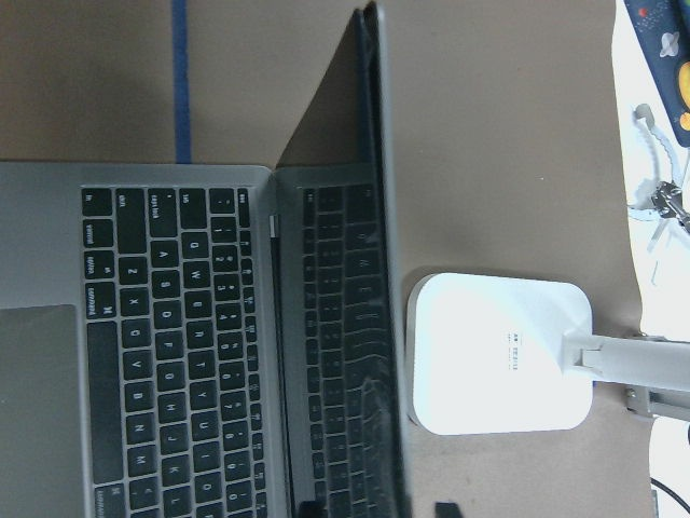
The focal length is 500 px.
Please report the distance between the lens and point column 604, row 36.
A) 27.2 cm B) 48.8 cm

B)

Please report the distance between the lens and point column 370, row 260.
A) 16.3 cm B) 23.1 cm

A)

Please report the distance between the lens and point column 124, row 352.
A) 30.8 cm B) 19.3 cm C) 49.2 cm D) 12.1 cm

A)

